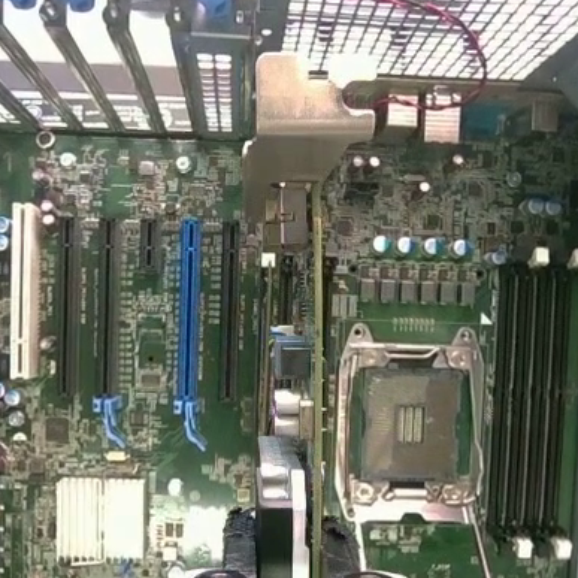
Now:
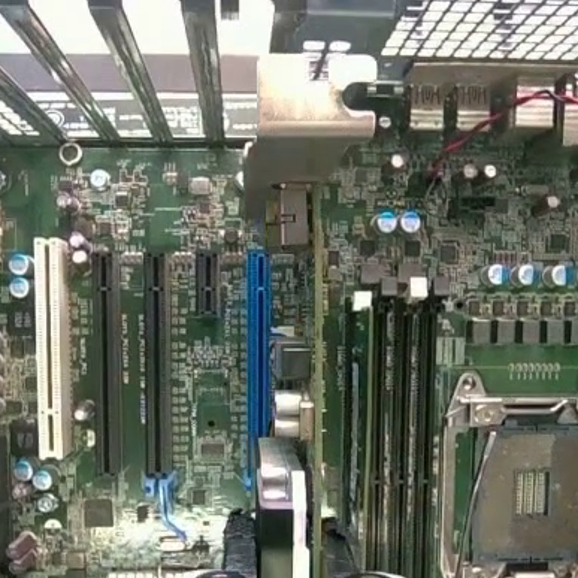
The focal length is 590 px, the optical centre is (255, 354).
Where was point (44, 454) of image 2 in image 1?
[14, 375]
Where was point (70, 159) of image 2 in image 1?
[45, 143]
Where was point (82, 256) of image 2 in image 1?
[51, 218]
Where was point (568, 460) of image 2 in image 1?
[440, 398]
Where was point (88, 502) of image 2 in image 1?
[49, 420]
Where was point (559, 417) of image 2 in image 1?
[433, 362]
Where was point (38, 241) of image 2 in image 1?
[15, 205]
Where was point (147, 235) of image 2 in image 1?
[103, 205]
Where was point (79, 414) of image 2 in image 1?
[44, 345]
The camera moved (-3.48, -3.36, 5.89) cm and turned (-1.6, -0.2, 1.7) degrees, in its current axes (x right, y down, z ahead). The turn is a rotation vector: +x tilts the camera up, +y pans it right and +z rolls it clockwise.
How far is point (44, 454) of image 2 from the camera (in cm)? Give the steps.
In image 1: (14, 375)
Lens distortion: small
With the camera's turn undone = (14, 375) rotated by (1.6, 0.2, -1.7) degrees = (17, 366)
Parallax in y = 366 − 454 = -88 px
Pixels from centre = 366 − 354 = 12 px
Depth = (focal length × move down − pixels from centre × move ahead) / parallax = (590 × (-3.36) − 12 × 5.89) / (-88) = (-1982.4 − 70.68) / (-88) = -2053.08 / (-88) = 23.3 cm
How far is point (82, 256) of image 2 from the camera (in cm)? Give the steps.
In image 1: (51, 218)
Lens distortion: small
With the camera's turn undone = (51, 218) rotated by (1.6, 0.2, -1.7) degrees = (48, 207)
Parallax in y = 207 − 256 = -49 px
Pixels from centre = 207 − 354 = -147 px
Depth = (focal length × move down − pixels from centre × move ahead) / parallax = (590 × (-3.36) − (-147) × 5.89) / (-49) = (-1982.4 − (-865.83)) / (-49) = -1116.57 / (-49) = 22.8 cm
